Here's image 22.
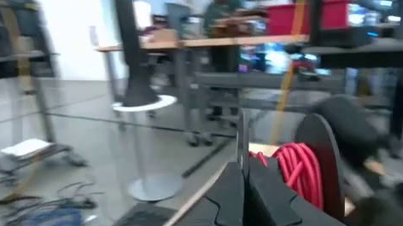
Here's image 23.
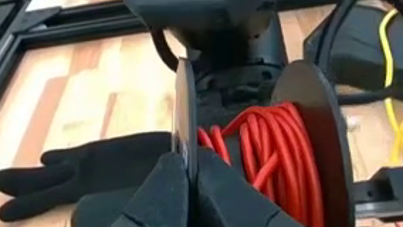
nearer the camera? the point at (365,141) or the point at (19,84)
the point at (365,141)
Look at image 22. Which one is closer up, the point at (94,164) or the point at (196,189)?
the point at (196,189)
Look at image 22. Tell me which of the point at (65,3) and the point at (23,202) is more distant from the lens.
the point at (65,3)
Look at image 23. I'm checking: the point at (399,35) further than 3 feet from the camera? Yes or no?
no
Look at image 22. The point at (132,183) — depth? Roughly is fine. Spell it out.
seven feet
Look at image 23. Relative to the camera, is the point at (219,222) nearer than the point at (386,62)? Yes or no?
yes
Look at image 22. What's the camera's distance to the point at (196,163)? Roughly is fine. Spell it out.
eight feet
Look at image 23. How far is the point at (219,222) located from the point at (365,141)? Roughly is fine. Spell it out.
one foot
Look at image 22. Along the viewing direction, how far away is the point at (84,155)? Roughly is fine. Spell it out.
nine feet
